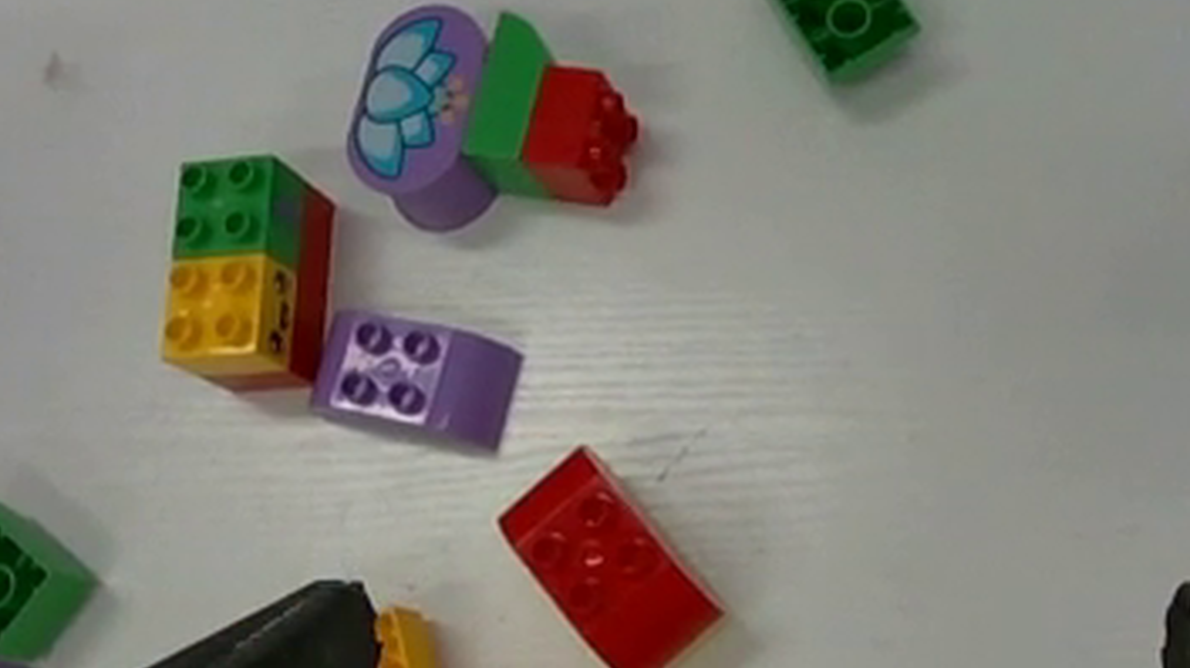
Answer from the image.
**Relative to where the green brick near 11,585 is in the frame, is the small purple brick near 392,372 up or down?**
up

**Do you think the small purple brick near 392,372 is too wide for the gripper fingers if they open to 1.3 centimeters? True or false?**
true

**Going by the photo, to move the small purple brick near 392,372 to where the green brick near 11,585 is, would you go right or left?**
left

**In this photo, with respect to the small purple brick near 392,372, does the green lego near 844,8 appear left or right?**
right

